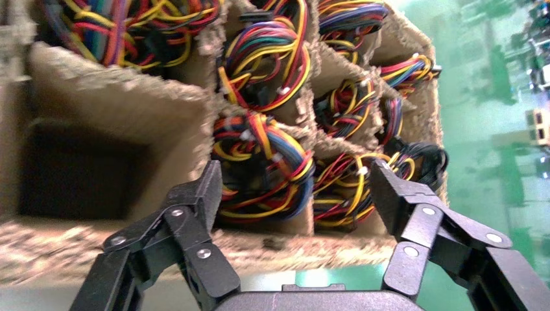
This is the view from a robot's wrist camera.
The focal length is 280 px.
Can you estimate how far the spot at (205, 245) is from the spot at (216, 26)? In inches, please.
Estimated: 5.7 inches.
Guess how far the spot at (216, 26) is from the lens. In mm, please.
180 millimeters, roughly.
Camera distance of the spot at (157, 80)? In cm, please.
About 15.5 centimeters from the camera.
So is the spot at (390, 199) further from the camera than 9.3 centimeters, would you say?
yes
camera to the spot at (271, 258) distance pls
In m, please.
0.168 meters or so.
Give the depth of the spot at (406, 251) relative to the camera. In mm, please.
Somewhere near 86 millimeters.
